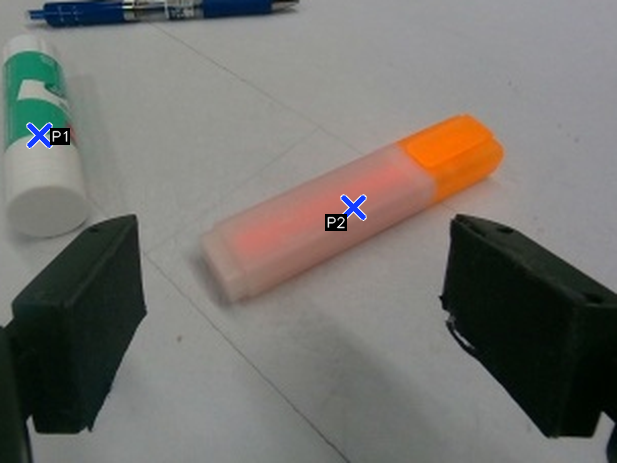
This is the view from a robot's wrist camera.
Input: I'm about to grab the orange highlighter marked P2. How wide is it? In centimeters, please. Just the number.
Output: 2.6
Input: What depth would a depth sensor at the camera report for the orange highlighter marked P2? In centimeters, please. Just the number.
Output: 14.7
